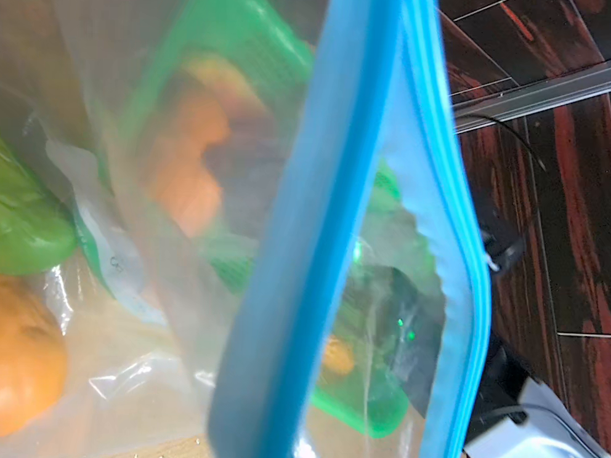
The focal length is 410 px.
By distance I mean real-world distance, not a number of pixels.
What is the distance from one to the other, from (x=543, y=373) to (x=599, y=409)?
0.244 feet

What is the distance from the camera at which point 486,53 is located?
24.24 inches

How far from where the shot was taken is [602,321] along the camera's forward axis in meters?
0.679

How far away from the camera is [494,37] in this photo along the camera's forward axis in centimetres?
57.3

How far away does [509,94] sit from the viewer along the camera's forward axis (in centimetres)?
74.7

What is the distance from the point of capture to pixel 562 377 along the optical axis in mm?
707

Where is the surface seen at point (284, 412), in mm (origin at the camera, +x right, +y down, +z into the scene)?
(-4, 29, 73)

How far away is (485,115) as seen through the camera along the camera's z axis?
30.68 inches

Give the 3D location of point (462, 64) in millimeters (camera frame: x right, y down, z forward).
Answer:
(231, -233, 644)

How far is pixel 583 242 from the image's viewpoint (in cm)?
69.8

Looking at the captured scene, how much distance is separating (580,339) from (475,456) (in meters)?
0.505

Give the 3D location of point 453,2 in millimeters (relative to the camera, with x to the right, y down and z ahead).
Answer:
(169, -248, 492)

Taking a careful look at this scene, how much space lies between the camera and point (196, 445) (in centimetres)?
36.4

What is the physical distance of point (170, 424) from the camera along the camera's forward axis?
339 millimetres
